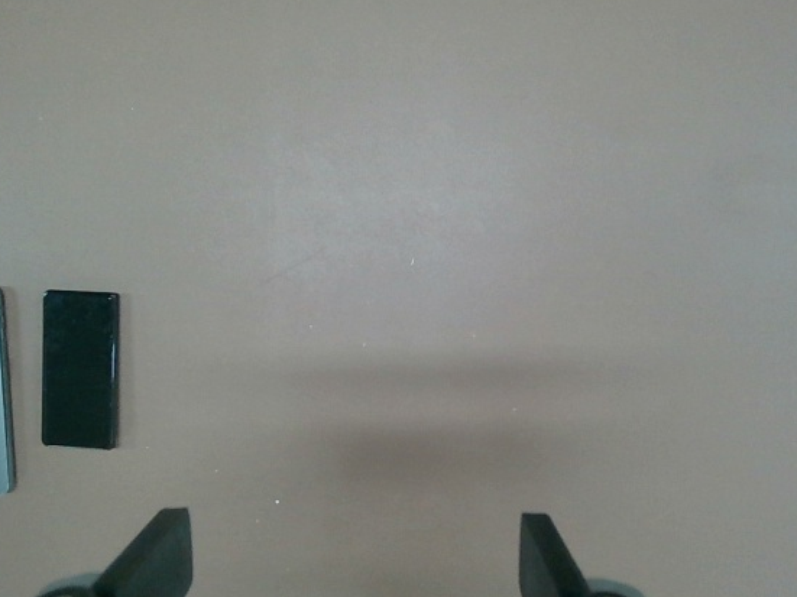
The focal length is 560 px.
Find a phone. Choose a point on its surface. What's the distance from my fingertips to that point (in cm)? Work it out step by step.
Where the fingertips would meet: pixel (361, 525), depth ≈ 16.4 cm
Phone: pixel (81, 318), depth ≈ 54.8 cm
Ahead = object depth - fingertip depth = 54.8 - 16.4 = 38.4 cm
Right of the fingertips ≈ -30.2 cm
Down from the fingertips ≈ -6.3 cm
Total distance = √(ahead² + right² + down²) = √(38.4² + (-30.2)² + (-6.3)²) = 49.3 cm
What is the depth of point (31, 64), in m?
0.532
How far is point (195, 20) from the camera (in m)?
0.527
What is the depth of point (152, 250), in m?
0.546
